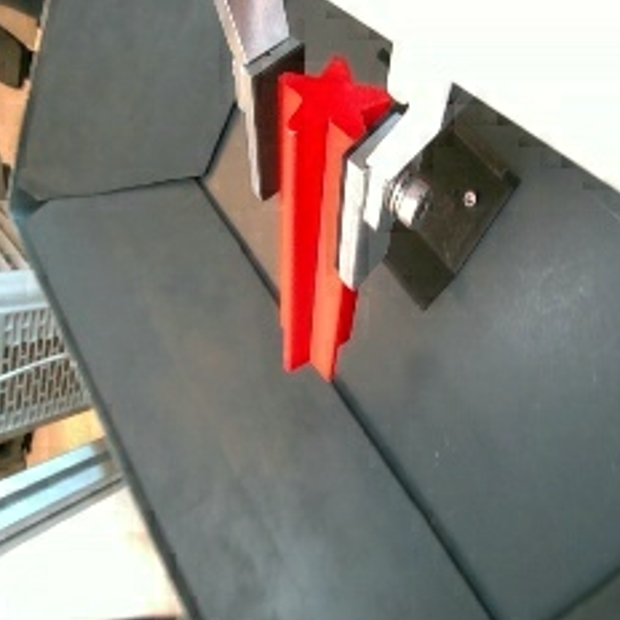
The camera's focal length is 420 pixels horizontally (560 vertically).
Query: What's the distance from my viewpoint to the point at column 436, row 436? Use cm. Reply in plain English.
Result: From where the picture was taken, the point at column 436, row 436 is about 39.8 centimeters away.
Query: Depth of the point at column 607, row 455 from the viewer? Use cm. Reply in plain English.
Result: From where the picture was taken, the point at column 607, row 455 is about 32.8 centimeters away.
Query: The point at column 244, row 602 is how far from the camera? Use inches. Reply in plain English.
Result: In camera coordinates, the point at column 244, row 602 has a depth of 14.8 inches.
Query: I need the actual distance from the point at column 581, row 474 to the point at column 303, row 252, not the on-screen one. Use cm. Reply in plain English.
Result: The Euclidean distance from the point at column 581, row 474 to the point at column 303, row 252 measures 31.1 centimeters.
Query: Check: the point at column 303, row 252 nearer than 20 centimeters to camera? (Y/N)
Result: Y
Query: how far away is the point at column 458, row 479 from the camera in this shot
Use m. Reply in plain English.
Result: The range from the camera to the point at column 458, row 479 is 0.391 meters.
